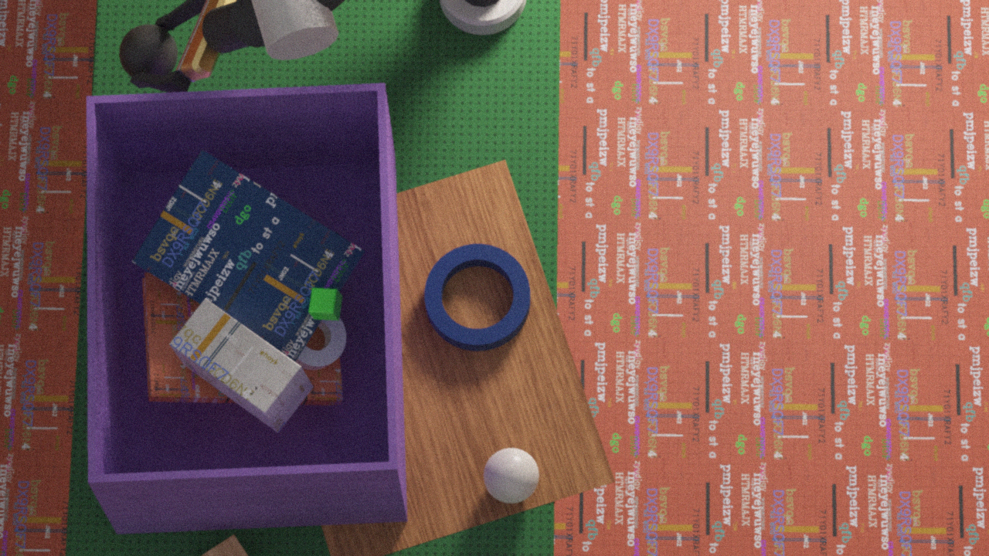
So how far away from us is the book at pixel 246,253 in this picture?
3.36 m, roughly.
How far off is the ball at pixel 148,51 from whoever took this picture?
The ball at pixel 148,51 sits about 3.47 m away.
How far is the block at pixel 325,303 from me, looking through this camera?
The camera is 3.34 m from the block at pixel 325,303.
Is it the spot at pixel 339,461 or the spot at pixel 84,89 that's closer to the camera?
The spot at pixel 339,461 is closest.
